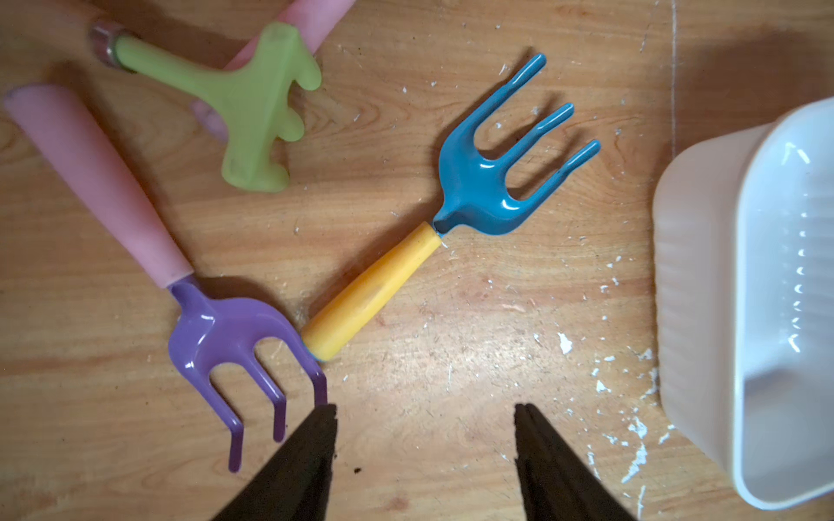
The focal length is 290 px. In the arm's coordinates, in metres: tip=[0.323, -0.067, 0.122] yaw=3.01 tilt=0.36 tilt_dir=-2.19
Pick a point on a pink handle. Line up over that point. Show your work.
Pink handle: at (82, 149)
Going straight down, the gripper lands at: (394, 306)
Offset right in the picture ≈ -0.153 m
Offset up in the picture ≈ 0.090 m
Picture right, in the arm's axes = (cos(yaw), sin(yaw)) = (cos(3.01), sin(3.01)) = (-0.991, 0.131)
Picture up, in the arm's axes = (-sin(yaw), cos(yaw)) = (-0.131, -0.991)
Move = offset right × picture right + offset up × picture up = -0.153 × (-0.991, 0.131) + 0.090 × (-0.131, -0.991) = (0.140, -0.109) m
Goal = tip + move = (0.323, -0.067) + (0.140, -0.109) = (0.463, -0.176) m
Length of the move = √(0.140² + (-0.109)²) = 0.177 m
Lined up before moving (within 0.02 m)? 0.177 ≥ 0.02, so no
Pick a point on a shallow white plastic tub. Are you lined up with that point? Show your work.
Shallow white plastic tub: at (745, 190)
Going straight down, the gripper lands at: (394, 306)
Offset right in the picture ≈ 0.179 m
Offset up in the picture ≈ 0.071 m
Picture right, in the arm's axes = (cos(yaw), sin(yaw)) = (cos(3.01), sin(3.01)) = (-0.991, 0.131)
Picture up, in the arm's axes = (-sin(yaw), cos(yaw)) = (-0.131, -0.991)
Move = offset right × picture right + offset up × picture up = 0.179 × (-0.991, 0.131) + 0.071 × (-0.131, -0.991) = (-0.187, -0.047) m
Goal = tip + move = (0.323, -0.067) + (-0.187, -0.047) = (0.136, -0.114) m
Length of the move = √((-0.187)² + (-0.047)²) = 0.193 m
Lined up (within 0.02 m)? 0.193 ≥ 0.02, so no
